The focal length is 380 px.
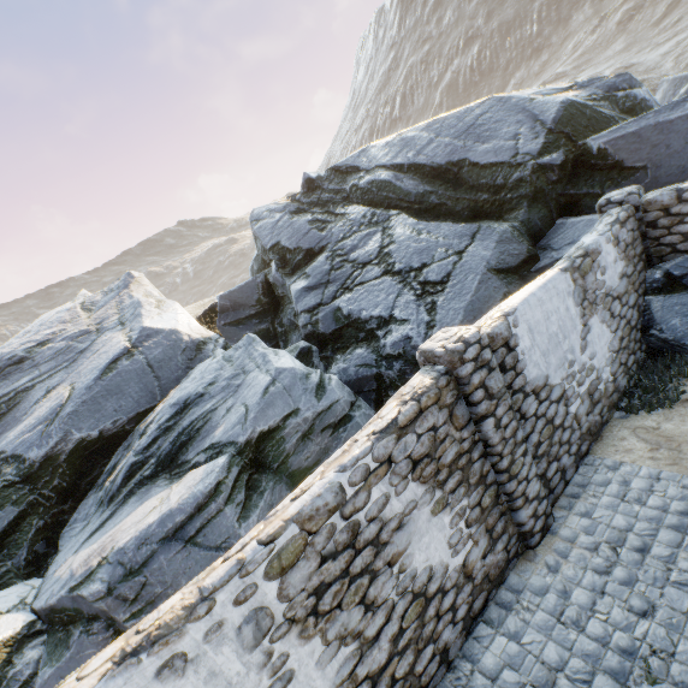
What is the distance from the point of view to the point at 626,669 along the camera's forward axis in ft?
12.6

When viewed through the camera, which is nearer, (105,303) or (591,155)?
(591,155)

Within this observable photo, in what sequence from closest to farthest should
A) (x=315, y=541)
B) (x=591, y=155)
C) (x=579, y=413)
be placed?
(x=315, y=541), (x=579, y=413), (x=591, y=155)

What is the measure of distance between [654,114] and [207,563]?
13089 millimetres

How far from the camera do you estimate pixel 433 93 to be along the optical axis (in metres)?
72.1

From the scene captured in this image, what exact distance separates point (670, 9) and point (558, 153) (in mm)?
49065

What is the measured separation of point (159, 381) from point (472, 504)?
9.53 meters

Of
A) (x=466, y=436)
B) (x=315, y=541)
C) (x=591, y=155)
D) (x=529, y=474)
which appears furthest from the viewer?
(x=591, y=155)

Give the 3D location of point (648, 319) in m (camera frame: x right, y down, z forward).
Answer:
(6.10, -0.50, 7.60)

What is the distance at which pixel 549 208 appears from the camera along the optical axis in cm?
1003

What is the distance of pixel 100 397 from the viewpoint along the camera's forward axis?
10418 mm

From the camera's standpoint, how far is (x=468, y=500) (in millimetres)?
4785

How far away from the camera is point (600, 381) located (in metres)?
6.70

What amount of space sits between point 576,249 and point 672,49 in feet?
132

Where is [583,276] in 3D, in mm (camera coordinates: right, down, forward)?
(4069, -1158, 6449)

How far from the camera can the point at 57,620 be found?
263 inches

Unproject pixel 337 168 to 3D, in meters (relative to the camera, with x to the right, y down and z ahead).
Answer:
(-0.24, -6.70, 14.63)

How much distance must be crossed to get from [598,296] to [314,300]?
22.7 ft

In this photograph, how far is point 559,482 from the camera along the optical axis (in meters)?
5.93

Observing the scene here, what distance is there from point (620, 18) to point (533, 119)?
53.3 m

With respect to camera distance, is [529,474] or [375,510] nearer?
[375,510]

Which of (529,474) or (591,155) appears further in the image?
(591,155)

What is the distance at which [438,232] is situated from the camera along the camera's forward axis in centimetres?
1004
